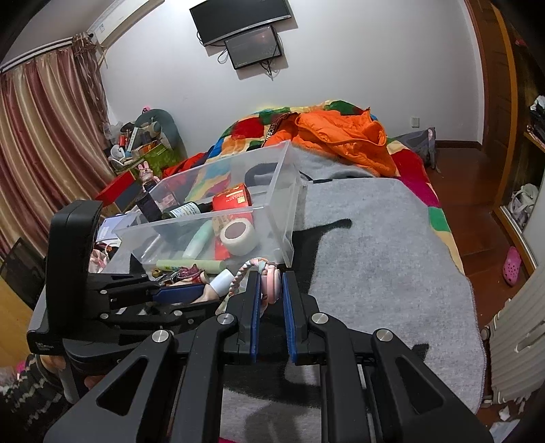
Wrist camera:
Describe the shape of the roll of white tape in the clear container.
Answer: It is a round ring with a hole in the middle.
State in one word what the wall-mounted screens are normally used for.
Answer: Viewing
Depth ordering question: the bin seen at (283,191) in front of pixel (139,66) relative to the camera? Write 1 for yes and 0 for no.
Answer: 1
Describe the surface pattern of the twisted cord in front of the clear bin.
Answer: It has pink and white stripes that spiral around it.
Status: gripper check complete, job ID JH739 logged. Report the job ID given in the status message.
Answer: The job ID is JH739.
